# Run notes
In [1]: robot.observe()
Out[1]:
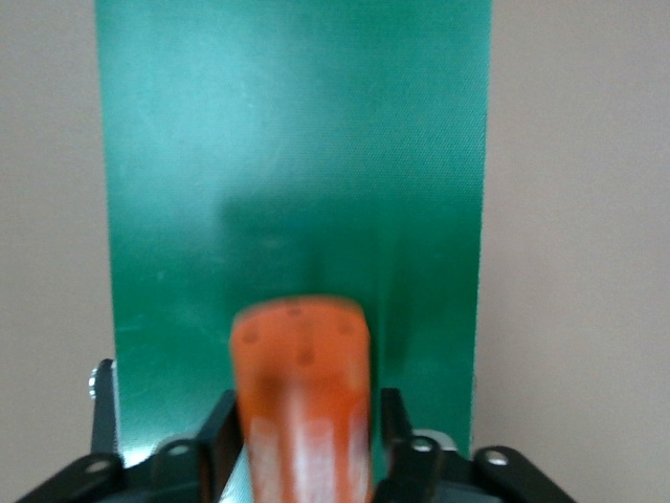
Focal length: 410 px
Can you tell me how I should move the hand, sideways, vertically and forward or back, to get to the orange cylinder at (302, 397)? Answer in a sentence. Move the gripper 0.0 cm left, 2.3 cm up and 4.1 cm back.
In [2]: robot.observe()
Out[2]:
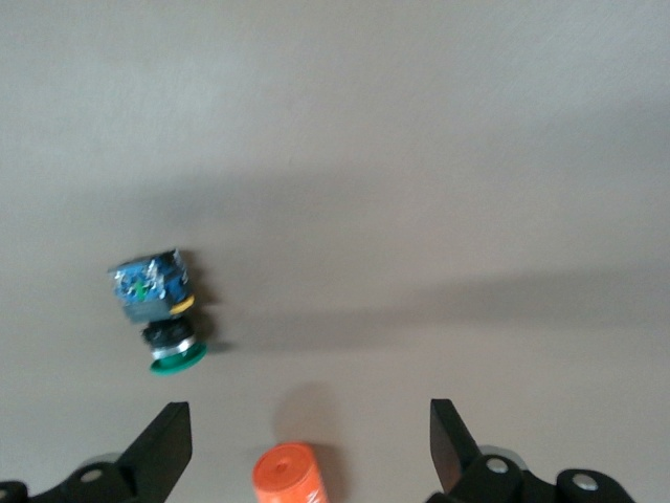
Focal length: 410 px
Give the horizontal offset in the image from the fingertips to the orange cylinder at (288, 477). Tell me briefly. About 2.5 cm left, I think.
